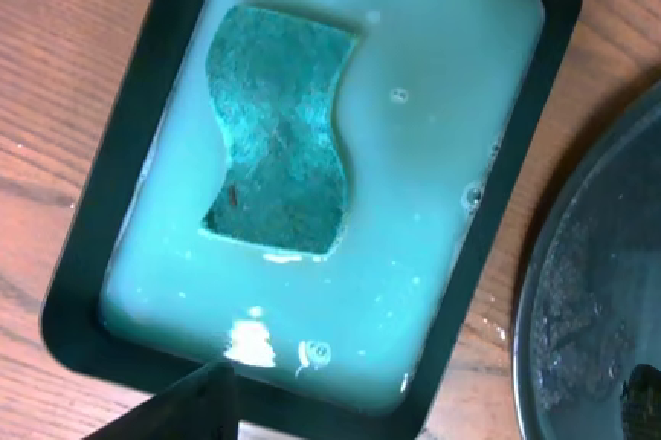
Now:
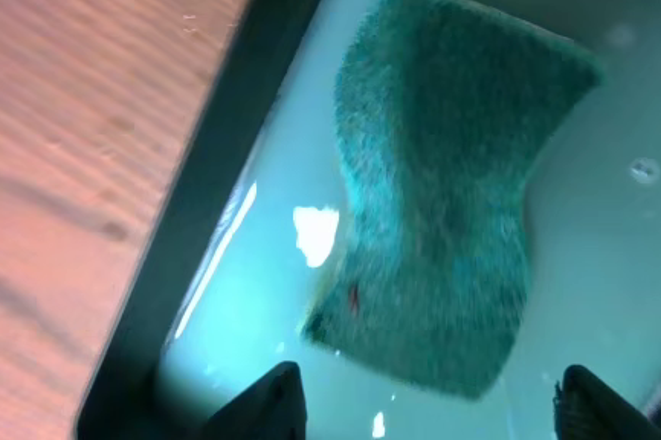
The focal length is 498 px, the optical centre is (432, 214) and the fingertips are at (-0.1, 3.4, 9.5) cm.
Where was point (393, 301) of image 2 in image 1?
[256, 190]
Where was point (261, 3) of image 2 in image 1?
[155, 27]
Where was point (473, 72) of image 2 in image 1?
[280, 46]
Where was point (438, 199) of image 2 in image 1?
[272, 118]
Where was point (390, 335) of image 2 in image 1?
[257, 214]
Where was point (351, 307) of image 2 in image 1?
[232, 202]
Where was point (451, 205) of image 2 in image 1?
[281, 121]
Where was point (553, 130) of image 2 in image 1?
[334, 73]
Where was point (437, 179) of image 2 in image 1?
[269, 106]
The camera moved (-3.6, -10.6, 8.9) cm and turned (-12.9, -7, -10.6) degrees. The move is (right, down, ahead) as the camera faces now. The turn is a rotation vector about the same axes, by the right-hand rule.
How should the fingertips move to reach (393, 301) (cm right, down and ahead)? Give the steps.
Match in image 1: (256, 190)
Lens distortion: small
Corrected for the turn = (256, 190) rotated by (12.9, 7, 10.6) degrees = (334, 50)
Shift in y = 50 − 301 = -251 px
Pixels from centre = 50 − 214 = -164 px
Depth = (focal length × move down − pixels from centre × move ahead) / shift = (498 × (-10.6) − (-164) × 8.9) / (-251) = (-5278.8 − (-1459.6)) / (-251) = -3819.2 / (-251) = 15.2 cm
Right of the camera = (x − centre x) × depth / focal length = (393 − 432) × 15.2 / 498 = -1.2 cm
Down from the camera = (y − centre y) × depth / focal length = (301 − 214) × 15.2 / 498 = 2.7 cm
Offset = (right, down, depth) − fingertips = (-1.2, 2.7, 15.2) − (-0.1, 3.4, 9.5) = (-1.1, -0.7, 5.7) cm
Between the fingers? no
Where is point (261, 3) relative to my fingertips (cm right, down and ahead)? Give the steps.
Match in image 1: (155, 27)
Lens distortion: small
Corrected for the turn = (155, 27) rotated by (12.9, 7, 10.6) degrees = (252, -147)
Shift in y = -147 − 3 = -150 px
Pixels from centre = -147 − 214 = -361 px
Depth = (focal length × move down − pixels from centre × move ahead) / shift = (498 × (-10.6) − (-361) × 8.9) / (-150) = (-5278.8 − (-3212.9)) / (-150) = -2065.9 / (-150) = 13.8 cm
Right of the camera = (x − centre x) × depth / focal length = (261 − 432) × 13.8 / 498 = -4.7 cm
Down from the camera = (y − centre y) × depth / focal length = (3 − 214) × 13.8 / 498 = -5.8 cm
Offset = (right, down, depth) − fingertips = (-4.7, -5.8, 13.8) − (-0.1, 3.4, 9.5) = (-4.6, -9.2, 4.3) cm
Between the fingers? no
